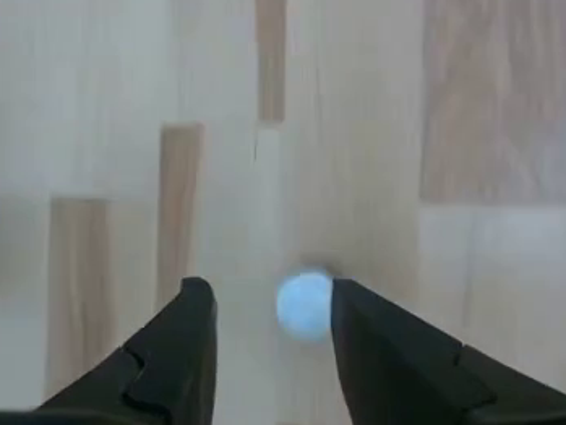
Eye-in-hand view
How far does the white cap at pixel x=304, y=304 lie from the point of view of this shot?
Maybe 16.0 centimetres.
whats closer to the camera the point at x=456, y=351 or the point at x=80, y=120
The point at x=456, y=351, it seems.
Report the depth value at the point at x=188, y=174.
Maybe 17.7 centimetres.
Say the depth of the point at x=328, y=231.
It's 17.1 centimetres away.
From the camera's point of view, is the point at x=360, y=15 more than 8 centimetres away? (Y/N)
Y.
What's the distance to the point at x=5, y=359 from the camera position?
I'd estimate 18.4 centimetres.
